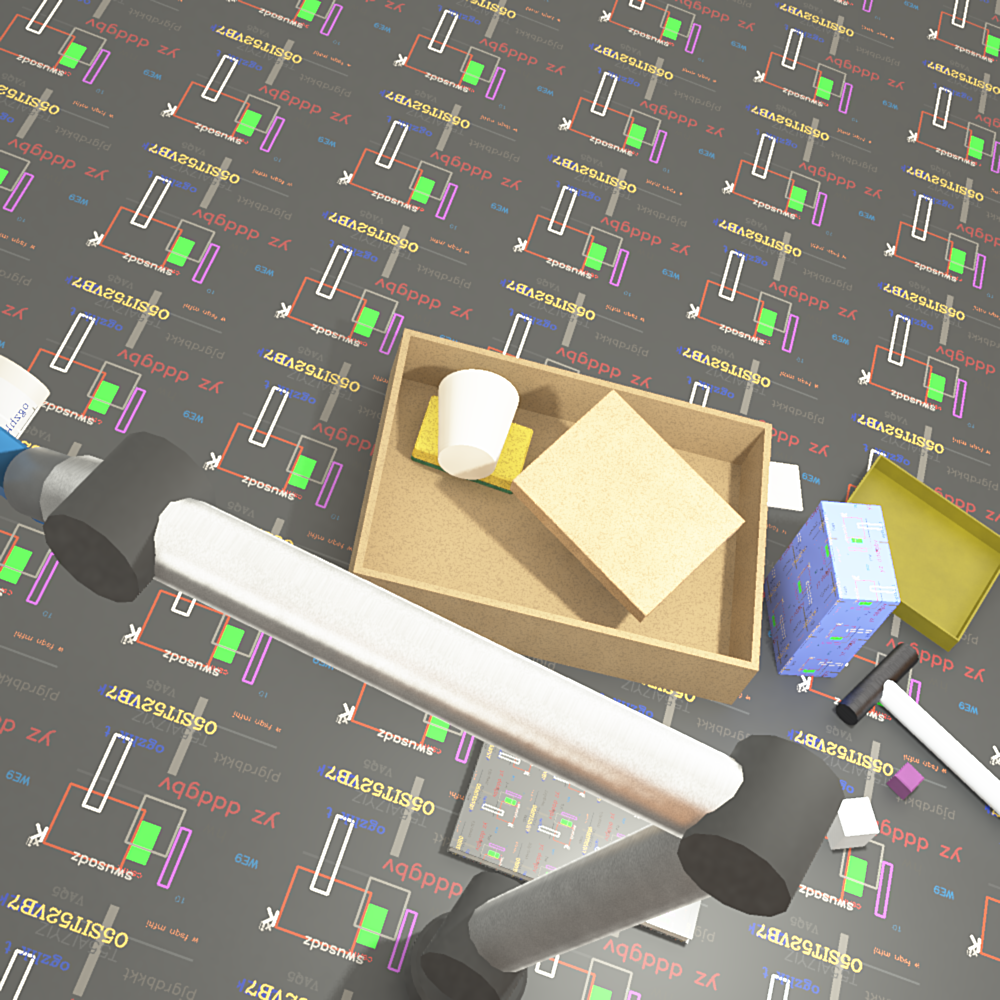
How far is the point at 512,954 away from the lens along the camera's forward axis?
1.412 metres

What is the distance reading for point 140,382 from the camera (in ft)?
5.990

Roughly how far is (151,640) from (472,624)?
30.3cm

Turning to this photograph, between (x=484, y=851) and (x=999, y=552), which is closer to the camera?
(x=484, y=851)

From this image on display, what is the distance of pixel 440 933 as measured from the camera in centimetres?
147.4

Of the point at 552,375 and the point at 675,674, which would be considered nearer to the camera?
the point at 675,674

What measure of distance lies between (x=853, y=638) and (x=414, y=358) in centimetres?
53.1

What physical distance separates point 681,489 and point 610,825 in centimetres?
33.5

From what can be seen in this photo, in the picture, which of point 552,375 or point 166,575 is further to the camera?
point 552,375

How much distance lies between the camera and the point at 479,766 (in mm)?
1672

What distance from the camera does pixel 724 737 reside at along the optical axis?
69.60 inches

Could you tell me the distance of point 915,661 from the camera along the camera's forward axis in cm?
184.8

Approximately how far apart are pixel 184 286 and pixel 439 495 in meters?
0.357

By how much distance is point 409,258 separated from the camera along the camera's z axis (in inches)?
78.78

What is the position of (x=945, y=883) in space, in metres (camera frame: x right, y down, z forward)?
(0.430, 0.371, 1.740)

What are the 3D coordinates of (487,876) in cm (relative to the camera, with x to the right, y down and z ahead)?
(-1.0, 31.4, 150.0)

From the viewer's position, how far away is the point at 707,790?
1.134 m

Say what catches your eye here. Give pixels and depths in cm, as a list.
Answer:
- hammer [916, 720]: 180.6 cm
- tray [931, 552]: 195.2 cm
